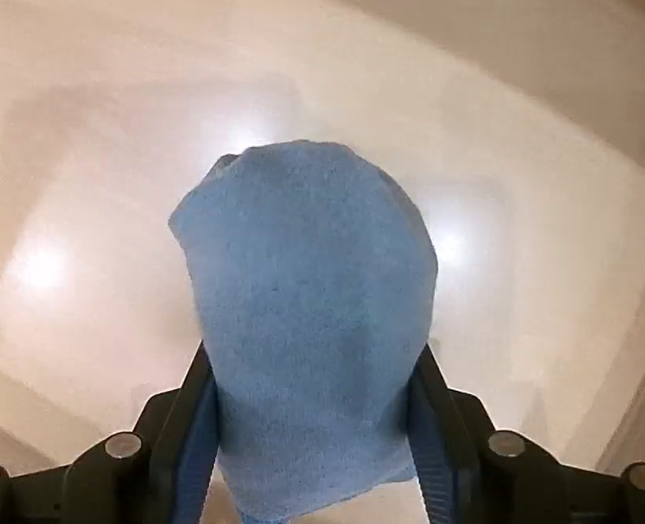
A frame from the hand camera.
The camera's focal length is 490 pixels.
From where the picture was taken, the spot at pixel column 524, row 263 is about 15cm away.
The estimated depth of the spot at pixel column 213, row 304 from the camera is 10cm.
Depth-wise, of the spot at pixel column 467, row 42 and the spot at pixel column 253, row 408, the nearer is the spot at pixel column 253, row 408.
